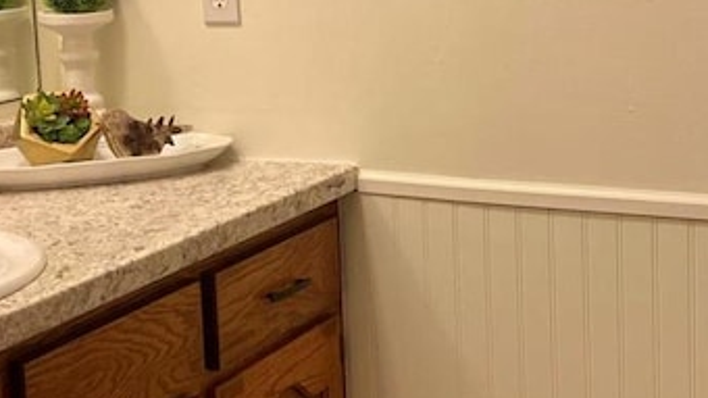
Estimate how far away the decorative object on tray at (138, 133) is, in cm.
204.7
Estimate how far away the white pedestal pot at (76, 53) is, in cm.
222.1
